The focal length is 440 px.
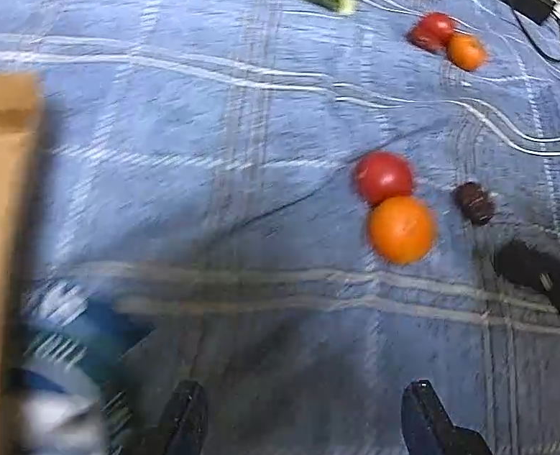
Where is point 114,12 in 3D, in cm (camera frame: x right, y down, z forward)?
(-11.8, -15.5, 27.3)

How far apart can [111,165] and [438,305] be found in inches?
7.15

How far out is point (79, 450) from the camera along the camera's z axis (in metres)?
0.14

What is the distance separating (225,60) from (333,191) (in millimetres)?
115

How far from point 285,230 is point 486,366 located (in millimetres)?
125

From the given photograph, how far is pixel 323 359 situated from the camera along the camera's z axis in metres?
0.19

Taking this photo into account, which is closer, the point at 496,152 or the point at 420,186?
the point at 420,186

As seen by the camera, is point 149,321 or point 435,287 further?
point 435,287

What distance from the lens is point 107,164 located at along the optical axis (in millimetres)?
213

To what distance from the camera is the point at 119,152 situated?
21.7cm

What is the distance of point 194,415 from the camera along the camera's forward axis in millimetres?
105

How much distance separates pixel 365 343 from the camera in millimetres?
194

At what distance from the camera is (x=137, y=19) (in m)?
0.27

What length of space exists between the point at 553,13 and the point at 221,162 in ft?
1.80

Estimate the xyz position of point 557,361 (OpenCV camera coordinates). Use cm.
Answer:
(16.3, 7.5, 21.3)

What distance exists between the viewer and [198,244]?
20.1 cm

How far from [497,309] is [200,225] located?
0.542ft

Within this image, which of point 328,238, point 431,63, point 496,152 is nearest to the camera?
point 328,238

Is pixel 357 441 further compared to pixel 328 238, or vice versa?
pixel 328 238

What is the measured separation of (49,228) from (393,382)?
0.17 m

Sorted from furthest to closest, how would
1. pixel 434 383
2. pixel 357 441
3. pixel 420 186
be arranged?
pixel 420 186
pixel 434 383
pixel 357 441

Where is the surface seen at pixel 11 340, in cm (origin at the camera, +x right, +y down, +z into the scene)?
(-11.2, 4.3, 15.5)

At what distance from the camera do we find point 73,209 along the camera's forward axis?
196 millimetres
